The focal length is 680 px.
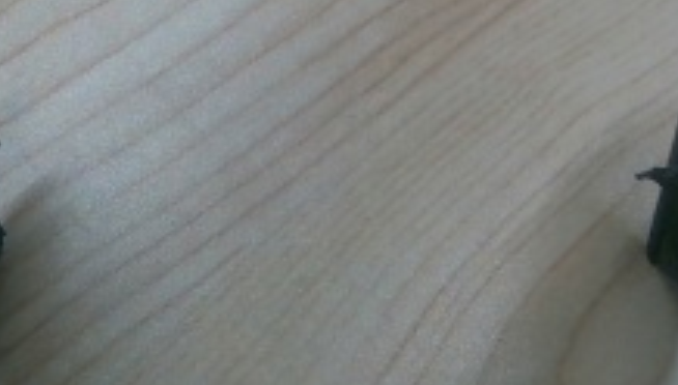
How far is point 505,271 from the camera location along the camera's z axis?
9.9 cm

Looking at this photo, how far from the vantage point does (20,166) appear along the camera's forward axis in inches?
3.80

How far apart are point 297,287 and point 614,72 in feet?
0.20

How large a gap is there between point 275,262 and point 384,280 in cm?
1.5

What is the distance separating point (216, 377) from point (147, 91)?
0.04 m

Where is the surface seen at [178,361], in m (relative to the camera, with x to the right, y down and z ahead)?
(-0.022, 0.023, 0.091)

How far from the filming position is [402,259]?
0.322 feet

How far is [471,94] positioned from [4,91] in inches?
2.87

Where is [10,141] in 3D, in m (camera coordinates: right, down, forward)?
(-0.050, -0.008, 0.097)

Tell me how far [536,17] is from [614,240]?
3.8cm

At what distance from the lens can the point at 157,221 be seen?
3.78 inches

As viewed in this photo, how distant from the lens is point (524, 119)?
0.11m

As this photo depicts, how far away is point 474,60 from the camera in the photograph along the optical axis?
109 millimetres

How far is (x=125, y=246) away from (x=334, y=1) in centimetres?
5.2

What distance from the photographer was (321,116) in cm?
10.4

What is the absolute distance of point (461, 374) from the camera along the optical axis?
9.4 cm

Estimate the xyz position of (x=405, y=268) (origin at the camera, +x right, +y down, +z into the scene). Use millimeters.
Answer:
(9, 11, 98)

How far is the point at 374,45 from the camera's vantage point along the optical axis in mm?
108
